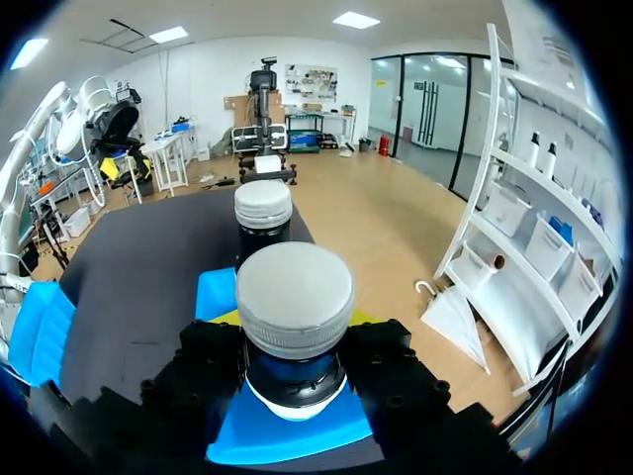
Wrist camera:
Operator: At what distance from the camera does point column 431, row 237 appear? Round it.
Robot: 1.7 meters
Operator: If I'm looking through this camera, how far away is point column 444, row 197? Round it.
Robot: 2.5 meters
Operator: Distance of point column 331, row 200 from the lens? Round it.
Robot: 2.2 meters
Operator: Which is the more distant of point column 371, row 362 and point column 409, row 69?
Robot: Point column 409, row 69
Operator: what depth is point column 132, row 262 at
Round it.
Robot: 0.3 meters
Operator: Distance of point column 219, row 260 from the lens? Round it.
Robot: 0.4 meters
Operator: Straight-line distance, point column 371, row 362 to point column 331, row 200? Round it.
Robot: 2.2 meters
